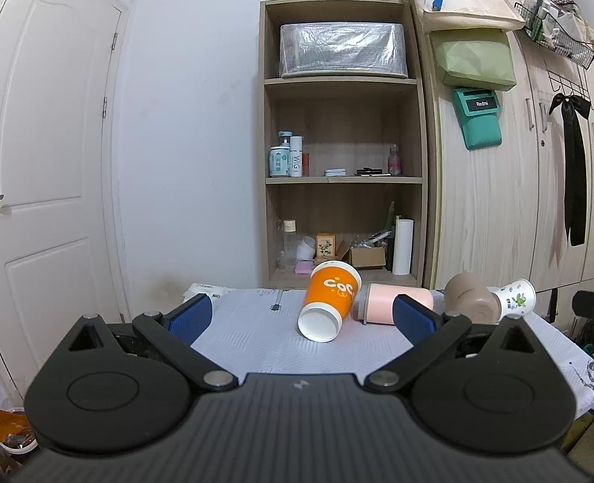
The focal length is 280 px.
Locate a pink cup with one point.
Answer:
[386, 308]

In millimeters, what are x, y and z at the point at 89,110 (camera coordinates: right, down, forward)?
(-971, -594, 940)

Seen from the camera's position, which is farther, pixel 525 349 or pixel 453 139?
pixel 453 139

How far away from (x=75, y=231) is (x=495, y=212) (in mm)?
1580

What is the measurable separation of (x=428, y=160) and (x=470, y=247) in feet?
0.946

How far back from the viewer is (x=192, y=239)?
1261 mm

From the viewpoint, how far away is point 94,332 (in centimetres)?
7.5

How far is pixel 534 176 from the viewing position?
2.108 ft

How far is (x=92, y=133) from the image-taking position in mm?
998

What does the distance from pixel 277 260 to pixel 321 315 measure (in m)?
0.597

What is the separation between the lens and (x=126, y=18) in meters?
0.973

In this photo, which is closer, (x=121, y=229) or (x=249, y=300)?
(x=249, y=300)

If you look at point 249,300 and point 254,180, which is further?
point 254,180

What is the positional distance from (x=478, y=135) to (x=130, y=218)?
151.1 centimetres

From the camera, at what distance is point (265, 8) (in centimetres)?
68.5

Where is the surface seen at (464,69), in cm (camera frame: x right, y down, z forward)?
(43.7, -44.4, 53.7)

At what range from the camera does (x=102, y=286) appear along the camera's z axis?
3.729ft

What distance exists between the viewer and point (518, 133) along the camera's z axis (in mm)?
623

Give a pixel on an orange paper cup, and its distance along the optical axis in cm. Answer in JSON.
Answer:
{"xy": [331, 305], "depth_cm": 38.2}
